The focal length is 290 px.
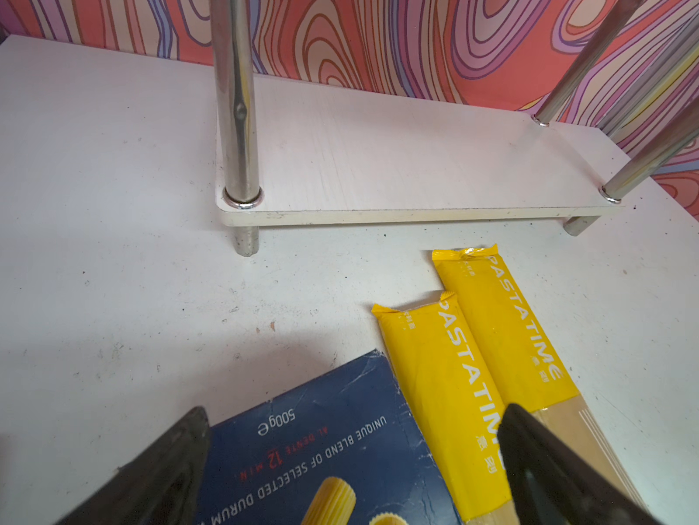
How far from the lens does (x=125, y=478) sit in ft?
0.222

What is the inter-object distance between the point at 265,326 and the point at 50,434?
13.9 centimetres

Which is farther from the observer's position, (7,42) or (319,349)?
(7,42)

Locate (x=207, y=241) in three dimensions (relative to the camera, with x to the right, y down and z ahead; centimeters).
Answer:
(-13.5, -1.9, 28.1)

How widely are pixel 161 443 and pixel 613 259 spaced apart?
1.823 feet

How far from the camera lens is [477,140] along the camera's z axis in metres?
0.381

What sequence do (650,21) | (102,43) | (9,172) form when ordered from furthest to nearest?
(650,21), (102,43), (9,172)

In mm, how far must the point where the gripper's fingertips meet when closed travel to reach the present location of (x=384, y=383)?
82

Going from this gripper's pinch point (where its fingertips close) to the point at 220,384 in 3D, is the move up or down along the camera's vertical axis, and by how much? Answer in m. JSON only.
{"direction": "down", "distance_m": 0.035}

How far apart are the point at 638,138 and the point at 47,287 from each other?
107.9 centimetres

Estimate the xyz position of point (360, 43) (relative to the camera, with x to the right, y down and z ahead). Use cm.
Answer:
(1.9, -35.6, 50.3)

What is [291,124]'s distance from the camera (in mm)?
303

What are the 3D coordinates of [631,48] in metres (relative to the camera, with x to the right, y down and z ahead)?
(0.597, -0.424, 0.606)

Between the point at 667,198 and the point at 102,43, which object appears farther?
the point at 667,198

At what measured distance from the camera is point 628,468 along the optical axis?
0.847 feet

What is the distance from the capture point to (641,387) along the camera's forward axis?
309mm

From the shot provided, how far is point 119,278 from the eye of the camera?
243 mm

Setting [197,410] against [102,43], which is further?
[102,43]

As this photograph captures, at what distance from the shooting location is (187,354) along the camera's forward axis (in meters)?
0.225

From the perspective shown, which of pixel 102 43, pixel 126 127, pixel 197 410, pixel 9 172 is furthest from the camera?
pixel 102 43

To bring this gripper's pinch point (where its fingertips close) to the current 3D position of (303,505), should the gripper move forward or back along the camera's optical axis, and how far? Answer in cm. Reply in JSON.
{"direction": "forward", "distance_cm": 4.2}

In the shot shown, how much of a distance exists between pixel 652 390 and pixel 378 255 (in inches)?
12.59

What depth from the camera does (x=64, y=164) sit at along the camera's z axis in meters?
0.291

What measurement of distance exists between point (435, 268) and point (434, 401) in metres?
0.140

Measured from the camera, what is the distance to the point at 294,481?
5.54 inches

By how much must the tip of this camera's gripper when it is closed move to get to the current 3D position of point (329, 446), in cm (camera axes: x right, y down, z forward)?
(-1.0, 3.8, 5.6)

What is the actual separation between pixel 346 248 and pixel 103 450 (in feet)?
0.768
